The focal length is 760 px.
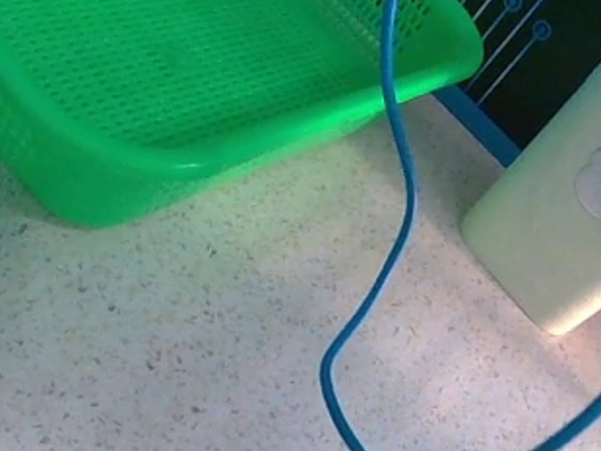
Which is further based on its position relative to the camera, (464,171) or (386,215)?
(464,171)

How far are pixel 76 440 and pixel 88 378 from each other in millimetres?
31

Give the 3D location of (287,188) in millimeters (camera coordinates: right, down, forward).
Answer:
(-7, -24, 511)

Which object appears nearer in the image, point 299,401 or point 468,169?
point 299,401

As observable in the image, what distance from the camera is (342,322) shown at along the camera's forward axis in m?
0.461

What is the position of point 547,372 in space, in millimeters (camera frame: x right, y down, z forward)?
(175, 104, 516)

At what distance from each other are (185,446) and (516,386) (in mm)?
237

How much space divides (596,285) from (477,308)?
8.3 centimetres

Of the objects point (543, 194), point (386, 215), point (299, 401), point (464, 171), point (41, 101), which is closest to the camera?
point (41, 101)

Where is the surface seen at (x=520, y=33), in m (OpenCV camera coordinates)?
(0.199, -0.174, 0.669)

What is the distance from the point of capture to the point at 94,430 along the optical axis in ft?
1.160

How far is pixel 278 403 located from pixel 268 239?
0.113 metres

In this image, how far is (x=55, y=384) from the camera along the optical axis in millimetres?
360

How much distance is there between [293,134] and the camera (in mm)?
394

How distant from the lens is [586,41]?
63.4cm

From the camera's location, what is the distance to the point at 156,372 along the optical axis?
38.5 cm

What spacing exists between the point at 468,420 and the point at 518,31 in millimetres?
378

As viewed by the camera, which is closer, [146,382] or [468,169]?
[146,382]

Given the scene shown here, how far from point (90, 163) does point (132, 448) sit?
13.2 cm

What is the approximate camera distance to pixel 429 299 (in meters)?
0.508

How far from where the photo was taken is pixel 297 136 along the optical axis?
0.397 m

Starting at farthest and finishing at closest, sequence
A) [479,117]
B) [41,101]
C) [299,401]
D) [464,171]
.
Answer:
[479,117] → [464,171] → [299,401] → [41,101]

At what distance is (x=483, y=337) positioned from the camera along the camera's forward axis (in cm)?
51.0
